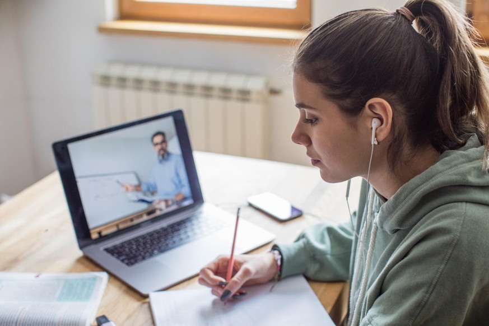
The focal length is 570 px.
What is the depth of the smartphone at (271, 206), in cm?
142.7
